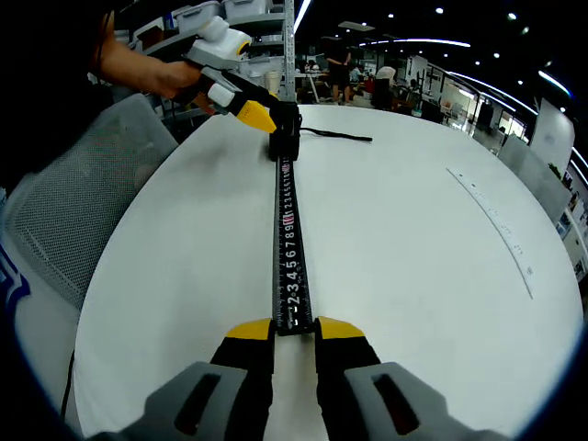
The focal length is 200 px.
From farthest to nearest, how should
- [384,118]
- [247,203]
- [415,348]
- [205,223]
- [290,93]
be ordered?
[290,93] > [384,118] > [247,203] > [205,223] > [415,348]

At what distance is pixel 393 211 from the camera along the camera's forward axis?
212 millimetres

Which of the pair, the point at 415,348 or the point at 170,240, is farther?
the point at 170,240

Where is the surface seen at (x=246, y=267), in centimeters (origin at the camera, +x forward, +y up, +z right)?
(16.6, -3.7, -4.4)

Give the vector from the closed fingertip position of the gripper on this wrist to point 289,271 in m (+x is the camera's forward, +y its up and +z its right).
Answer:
(0.018, 0.028, -0.009)

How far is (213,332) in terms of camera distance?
0.12m

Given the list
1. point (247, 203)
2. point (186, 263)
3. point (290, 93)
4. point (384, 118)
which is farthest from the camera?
point (290, 93)

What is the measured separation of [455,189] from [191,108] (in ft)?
4.39

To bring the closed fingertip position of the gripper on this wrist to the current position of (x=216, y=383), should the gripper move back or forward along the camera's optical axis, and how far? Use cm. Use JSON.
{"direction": "back", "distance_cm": 7.8}

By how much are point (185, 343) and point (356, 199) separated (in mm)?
233

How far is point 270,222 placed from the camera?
20.3cm

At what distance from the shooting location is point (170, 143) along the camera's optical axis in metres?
0.37

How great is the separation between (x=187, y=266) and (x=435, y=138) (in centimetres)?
66.5

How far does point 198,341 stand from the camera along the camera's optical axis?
11.8cm

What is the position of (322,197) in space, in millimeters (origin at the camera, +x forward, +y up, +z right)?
(229, 34, 31)

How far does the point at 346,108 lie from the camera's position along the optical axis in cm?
55.6

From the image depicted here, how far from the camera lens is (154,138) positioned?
0.32 meters

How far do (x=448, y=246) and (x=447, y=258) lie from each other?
0.02 meters

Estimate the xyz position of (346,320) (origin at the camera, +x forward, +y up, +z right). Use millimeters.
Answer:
(132, -72, 39)

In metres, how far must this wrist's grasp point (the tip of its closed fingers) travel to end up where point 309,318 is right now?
0.009

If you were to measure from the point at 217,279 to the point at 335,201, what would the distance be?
15.4 centimetres

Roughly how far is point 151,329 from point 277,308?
12.1 cm

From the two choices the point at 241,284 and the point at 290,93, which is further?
the point at 290,93

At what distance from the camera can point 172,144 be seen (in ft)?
1.23

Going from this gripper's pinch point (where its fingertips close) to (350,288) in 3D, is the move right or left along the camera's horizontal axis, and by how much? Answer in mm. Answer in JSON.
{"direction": "right", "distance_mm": 41}

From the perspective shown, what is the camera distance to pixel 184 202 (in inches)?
9.09
